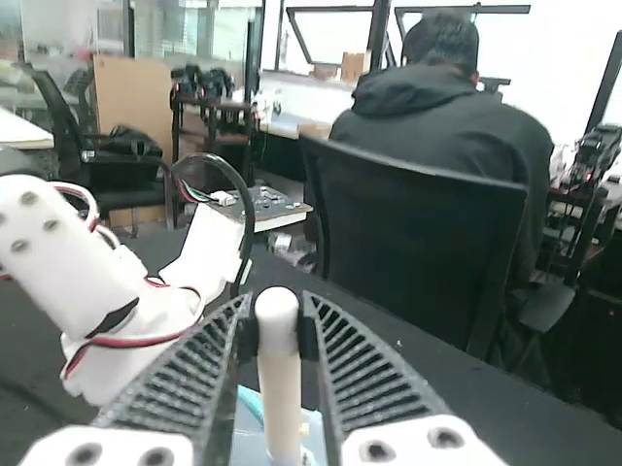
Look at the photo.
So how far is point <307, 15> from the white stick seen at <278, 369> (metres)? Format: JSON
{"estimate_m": 1.986}

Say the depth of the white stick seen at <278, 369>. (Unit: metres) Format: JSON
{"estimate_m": 0.125}

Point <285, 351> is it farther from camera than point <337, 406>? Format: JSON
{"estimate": true}

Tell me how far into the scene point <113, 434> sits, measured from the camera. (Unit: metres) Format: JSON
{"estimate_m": 0.073}

